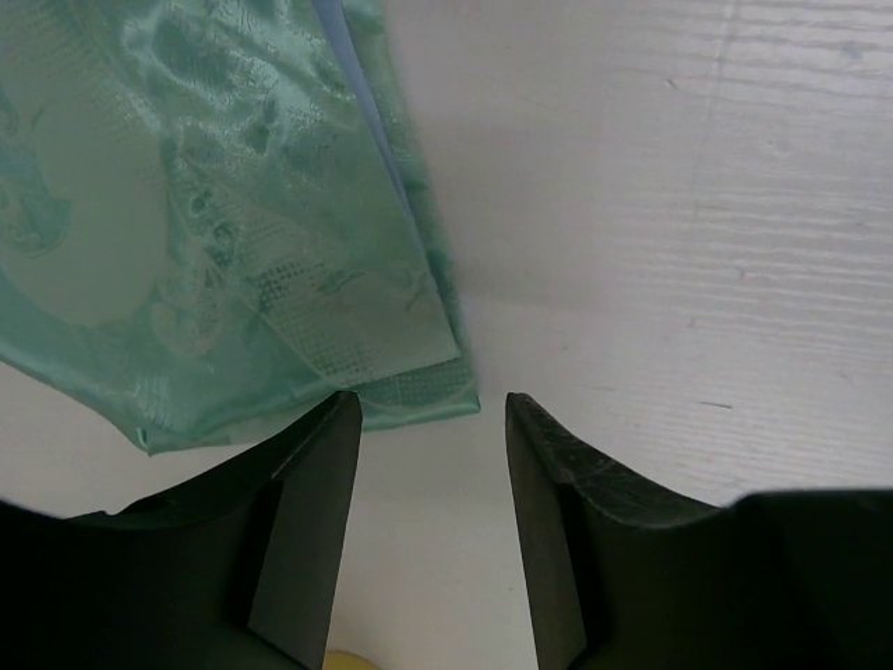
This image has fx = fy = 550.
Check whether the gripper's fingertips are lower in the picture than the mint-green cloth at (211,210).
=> Yes.
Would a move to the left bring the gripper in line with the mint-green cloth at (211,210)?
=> Yes.
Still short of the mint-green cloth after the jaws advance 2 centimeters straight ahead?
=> Yes.
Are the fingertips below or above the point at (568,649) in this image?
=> Above.
